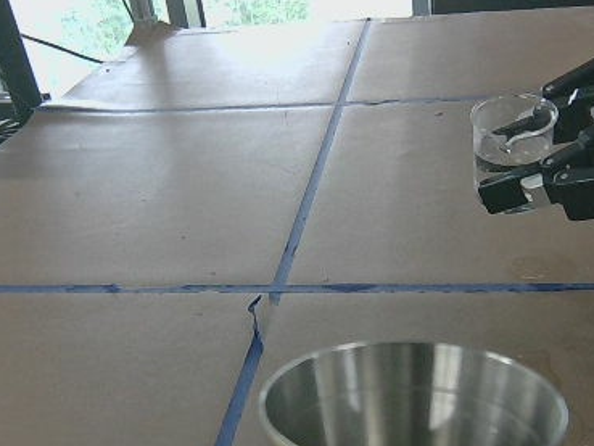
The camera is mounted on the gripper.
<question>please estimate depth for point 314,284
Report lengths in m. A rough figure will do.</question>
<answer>0.58 m</answer>
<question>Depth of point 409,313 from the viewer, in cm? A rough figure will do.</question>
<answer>53 cm</answer>
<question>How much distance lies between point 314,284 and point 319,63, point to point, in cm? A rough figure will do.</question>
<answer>56 cm</answer>
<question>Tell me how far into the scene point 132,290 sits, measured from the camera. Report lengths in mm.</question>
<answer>604 mm</answer>
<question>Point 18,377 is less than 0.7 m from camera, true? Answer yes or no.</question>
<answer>yes</answer>
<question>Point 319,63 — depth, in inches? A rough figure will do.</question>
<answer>42 in</answer>
